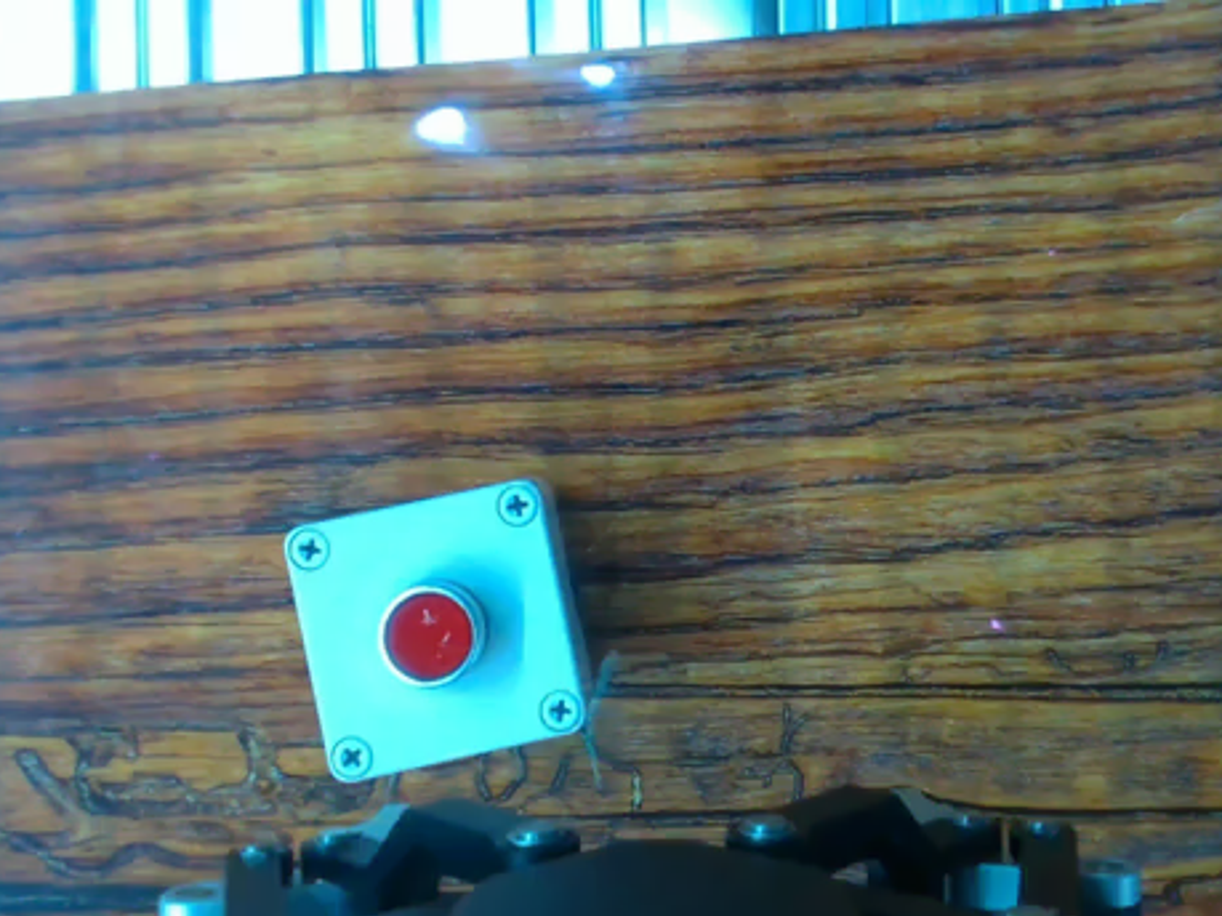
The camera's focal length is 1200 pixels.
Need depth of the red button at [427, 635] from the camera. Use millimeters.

315 millimeters, roughly.

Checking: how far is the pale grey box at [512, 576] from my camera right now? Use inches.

It's 13.0 inches away.

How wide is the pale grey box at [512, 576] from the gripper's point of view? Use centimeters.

Around 7.3 centimeters across.

